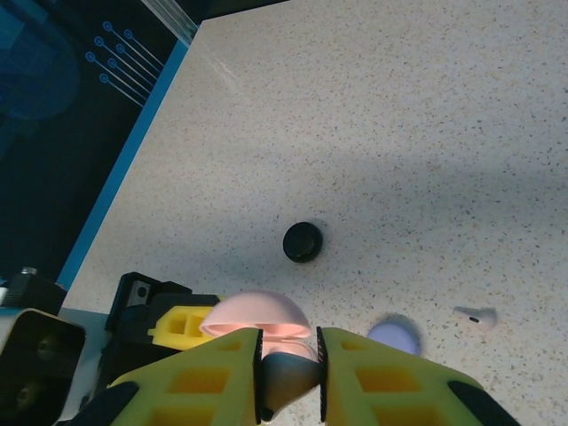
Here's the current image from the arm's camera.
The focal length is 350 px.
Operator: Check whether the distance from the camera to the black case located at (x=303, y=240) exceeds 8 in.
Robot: yes
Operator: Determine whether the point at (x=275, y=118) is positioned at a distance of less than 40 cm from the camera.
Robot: no
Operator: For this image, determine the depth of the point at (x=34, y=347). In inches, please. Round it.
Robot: 5 in
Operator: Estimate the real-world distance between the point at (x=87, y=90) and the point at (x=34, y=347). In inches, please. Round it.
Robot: 27 in
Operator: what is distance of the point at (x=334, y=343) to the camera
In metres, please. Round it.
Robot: 0.08 m
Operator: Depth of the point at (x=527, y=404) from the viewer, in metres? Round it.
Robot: 0.27 m
